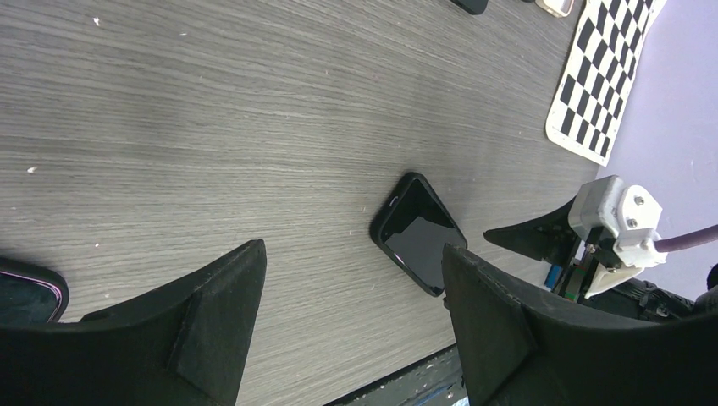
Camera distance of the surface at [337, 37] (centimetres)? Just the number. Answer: 24.7
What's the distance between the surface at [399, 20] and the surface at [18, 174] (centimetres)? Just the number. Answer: 25.1
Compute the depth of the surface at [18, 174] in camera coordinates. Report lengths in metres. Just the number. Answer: 0.160
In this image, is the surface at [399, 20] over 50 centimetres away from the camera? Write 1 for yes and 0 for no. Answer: 0
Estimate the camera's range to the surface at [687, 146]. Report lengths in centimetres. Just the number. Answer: 65.0
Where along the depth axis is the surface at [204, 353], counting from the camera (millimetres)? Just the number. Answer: 91
